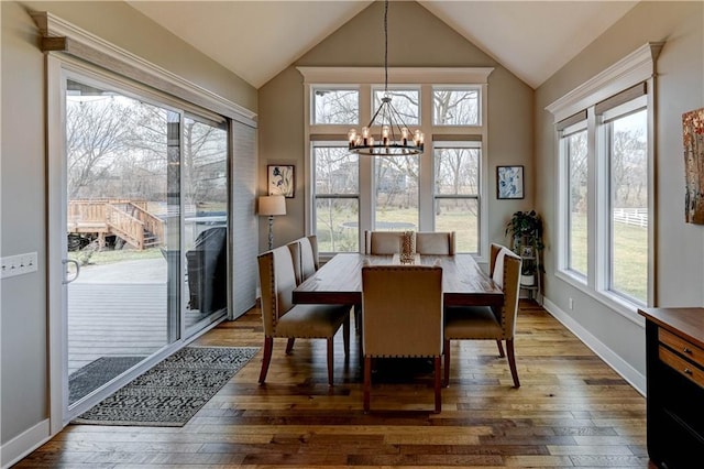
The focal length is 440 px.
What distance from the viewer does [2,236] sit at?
7.36 feet

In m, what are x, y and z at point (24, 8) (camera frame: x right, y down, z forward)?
(-1.76, -1.21, 2.36)

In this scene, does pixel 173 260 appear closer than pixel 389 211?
Yes

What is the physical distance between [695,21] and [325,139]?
4124 millimetres

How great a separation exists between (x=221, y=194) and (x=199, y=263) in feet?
2.87

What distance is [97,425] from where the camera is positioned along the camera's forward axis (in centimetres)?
272

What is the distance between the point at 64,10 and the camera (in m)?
2.62

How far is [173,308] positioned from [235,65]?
2812 millimetres

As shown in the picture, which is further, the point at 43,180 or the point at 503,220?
the point at 503,220

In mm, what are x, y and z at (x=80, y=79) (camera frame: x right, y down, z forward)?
(-1732, -987, 2811)

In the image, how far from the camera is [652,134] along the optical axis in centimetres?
304

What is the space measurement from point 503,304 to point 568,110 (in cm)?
269

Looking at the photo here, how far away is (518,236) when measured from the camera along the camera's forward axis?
576 centimetres

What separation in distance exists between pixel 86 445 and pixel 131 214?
64.6 inches

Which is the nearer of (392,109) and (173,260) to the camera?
(173,260)

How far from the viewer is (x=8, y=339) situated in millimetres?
2293

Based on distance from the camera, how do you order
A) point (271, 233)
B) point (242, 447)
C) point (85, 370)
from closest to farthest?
point (242, 447) < point (85, 370) < point (271, 233)

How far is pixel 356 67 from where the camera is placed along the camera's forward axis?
5.90 m

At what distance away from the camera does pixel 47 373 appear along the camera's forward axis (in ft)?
8.41

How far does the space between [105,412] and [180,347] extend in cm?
126

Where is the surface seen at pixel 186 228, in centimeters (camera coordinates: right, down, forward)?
(-160, -6, 425)

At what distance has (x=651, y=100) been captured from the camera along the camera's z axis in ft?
9.96

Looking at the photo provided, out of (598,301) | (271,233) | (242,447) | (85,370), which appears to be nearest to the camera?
(242,447)
